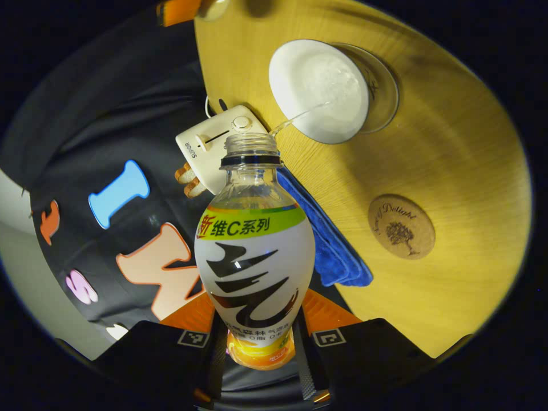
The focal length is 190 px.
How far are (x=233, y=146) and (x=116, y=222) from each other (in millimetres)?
704

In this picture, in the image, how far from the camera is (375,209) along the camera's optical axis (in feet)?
0.710

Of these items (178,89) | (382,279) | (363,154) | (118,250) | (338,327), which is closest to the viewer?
(338,327)

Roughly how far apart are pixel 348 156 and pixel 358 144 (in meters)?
0.030

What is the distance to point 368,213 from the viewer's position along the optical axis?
235mm

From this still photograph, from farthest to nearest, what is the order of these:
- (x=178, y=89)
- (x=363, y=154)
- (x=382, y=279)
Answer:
(x=178, y=89) → (x=382, y=279) → (x=363, y=154)

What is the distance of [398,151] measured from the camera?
13.6cm

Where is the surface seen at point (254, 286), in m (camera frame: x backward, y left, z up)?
(-0.066, 0.007, -0.037)

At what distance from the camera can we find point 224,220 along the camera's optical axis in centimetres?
7.3

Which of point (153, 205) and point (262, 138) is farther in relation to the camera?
point (153, 205)

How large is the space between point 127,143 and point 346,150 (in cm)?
74.0

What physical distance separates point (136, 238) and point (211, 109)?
0.622 metres

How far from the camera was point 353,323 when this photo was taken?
67mm

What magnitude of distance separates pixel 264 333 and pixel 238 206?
7.9cm

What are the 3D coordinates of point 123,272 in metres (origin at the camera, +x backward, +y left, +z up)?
(-0.462, 0.550, -0.282)

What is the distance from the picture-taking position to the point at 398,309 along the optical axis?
261 mm

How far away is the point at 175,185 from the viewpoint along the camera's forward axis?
0.567m

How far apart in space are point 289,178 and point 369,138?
228 millimetres

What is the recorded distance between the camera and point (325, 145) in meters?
0.233

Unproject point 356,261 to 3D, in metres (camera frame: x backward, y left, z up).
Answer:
(-0.317, -0.163, -0.122)

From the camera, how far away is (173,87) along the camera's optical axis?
560 mm

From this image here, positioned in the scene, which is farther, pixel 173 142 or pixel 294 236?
pixel 173 142
